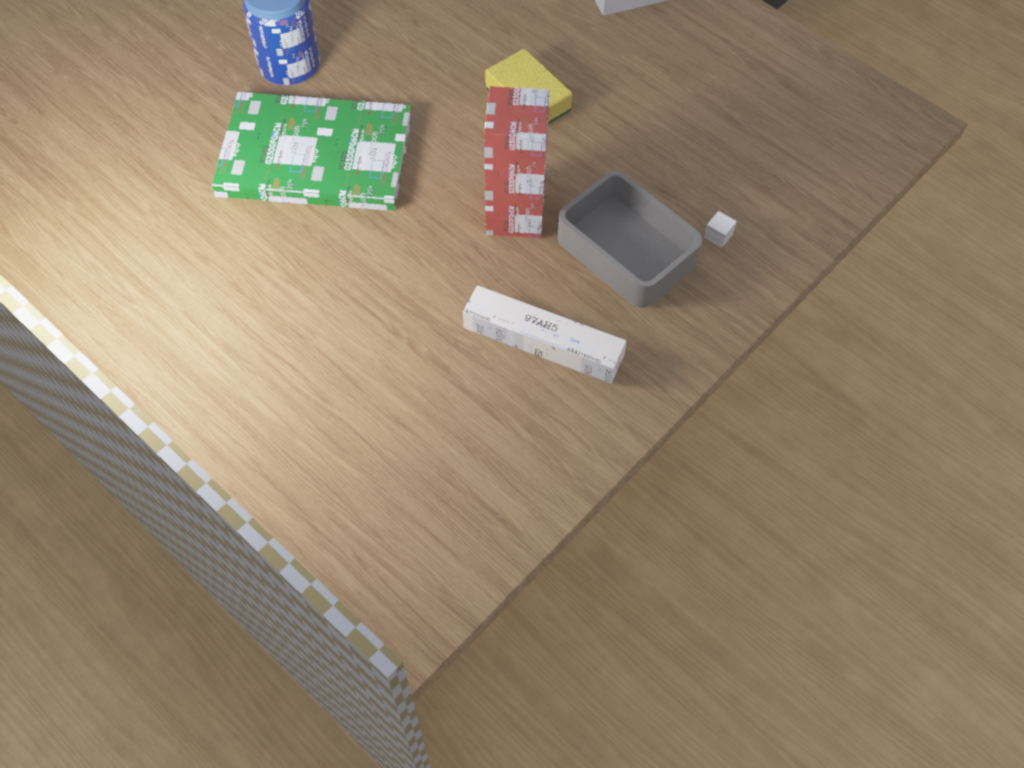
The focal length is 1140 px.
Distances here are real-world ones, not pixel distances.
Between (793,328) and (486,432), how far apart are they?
995 millimetres

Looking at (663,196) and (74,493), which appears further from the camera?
(74,493)

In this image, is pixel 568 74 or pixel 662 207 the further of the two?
pixel 568 74

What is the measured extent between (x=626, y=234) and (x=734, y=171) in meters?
0.189

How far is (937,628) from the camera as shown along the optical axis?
1879 millimetres

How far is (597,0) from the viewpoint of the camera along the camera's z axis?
1.714 meters

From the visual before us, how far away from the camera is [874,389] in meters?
2.102

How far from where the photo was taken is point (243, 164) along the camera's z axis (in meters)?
1.531

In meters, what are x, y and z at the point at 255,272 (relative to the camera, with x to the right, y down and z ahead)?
(-0.330, -0.144, 1.474)

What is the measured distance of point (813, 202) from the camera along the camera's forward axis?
1538 millimetres

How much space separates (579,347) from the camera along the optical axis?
1378mm

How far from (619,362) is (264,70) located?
674 millimetres

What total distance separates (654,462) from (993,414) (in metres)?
0.630

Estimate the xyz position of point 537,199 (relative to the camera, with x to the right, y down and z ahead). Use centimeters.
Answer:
(3.2, -23.1, 143.5)

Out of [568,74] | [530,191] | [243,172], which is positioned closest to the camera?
[530,191]

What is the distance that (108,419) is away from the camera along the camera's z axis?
49.80 inches

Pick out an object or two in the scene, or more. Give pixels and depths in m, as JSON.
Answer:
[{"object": "box", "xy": [515, 160], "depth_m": 1.374}, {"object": "tray", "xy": [629, 239], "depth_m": 1.501}]

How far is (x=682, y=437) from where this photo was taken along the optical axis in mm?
2050
